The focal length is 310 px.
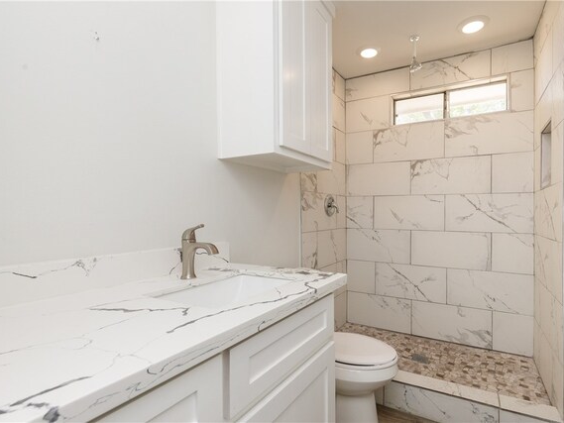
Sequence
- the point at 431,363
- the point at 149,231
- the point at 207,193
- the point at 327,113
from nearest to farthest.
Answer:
the point at 149,231
the point at 207,193
the point at 327,113
the point at 431,363

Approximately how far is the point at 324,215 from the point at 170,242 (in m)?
1.48

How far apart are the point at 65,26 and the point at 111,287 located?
828 mm

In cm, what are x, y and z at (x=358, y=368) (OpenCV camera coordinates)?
(37, 77, 152)

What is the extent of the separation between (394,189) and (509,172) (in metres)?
0.83

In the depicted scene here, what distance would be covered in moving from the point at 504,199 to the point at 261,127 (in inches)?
77.2

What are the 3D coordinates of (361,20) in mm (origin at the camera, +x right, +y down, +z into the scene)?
(525, -1263, 2055)

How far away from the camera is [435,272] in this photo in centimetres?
252

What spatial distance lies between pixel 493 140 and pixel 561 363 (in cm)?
153

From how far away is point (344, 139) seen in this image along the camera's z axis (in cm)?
291

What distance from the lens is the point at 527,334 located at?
2183mm

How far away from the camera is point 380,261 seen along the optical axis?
2752 mm

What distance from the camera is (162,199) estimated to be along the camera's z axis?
4.18ft

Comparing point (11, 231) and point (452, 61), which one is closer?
point (11, 231)

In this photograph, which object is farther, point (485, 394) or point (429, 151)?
point (429, 151)

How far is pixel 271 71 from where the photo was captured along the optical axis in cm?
135

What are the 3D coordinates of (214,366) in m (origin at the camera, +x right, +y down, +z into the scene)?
(-0.14, 0.33, 0.67)

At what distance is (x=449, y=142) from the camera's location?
245 centimetres

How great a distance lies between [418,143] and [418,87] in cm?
47

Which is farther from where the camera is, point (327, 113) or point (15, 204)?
point (327, 113)

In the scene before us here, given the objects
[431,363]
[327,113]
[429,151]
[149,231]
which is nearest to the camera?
[149,231]

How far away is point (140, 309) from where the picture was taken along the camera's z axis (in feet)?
2.67

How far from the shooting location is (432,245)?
2.53 metres
